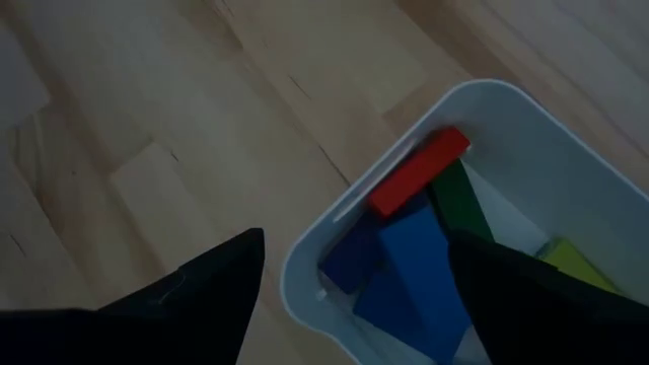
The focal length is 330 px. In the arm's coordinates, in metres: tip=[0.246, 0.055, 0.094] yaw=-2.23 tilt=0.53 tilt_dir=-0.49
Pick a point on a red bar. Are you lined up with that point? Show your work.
Red bar: at (418, 169)
Spot straight below the gripper: (359, 238)
Error right in the image ≈ 0.031 m
Error up in the image ≈ 0.035 m
Image right, in the arm's axes = (cos(yaw), sin(yaw)) = (cos(-2.23), sin(-2.23)) = (-0.612, -0.790)
Image up, in the arm's axes = (-sin(yaw), cos(yaw)) = (0.790, -0.612)
Move = error right × image right + error up × image up = 0.031 × (-0.612, -0.790) + 0.035 × (0.790, -0.612) = (0.009, -0.046) m
Goal = tip + move = (0.246, 0.055) + (0.009, -0.046) = (0.255, 0.009) m
Distance to move = √(0.009² + (-0.046)²) = 0.047 m
Lined up (within 0.02 m)? 0.047 ≥ 0.02, so no
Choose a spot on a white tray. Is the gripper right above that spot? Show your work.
White tray: at (303, 243)
Spot straight below the gripper: (359, 238)
Error right in the image ≈ -0.023 m
Error up in the image ≈ -0.003 m
Image right, in the arm's axes = (cos(yaw), sin(yaw)) = (cos(-2.23), sin(-2.23)) = (-0.612, -0.790)
Image up, in the arm's axes = (-sin(yaw), cos(yaw)) = (0.790, -0.612)
Move = error right × image right + error up × image up = -0.023 × (-0.612, -0.790) + (-0.003) × (0.790, -0.612) = (0.012, 0.020) m
Goal = tip + move = (0.246, 0.055) + (0.012, 0.020) = (0.258, 0.075) m
Distance to move = √(0.012² + 0.020²) = 0.023 m
Lined up (within 0.02 m)? 0.023 ≥ 0.02, so no
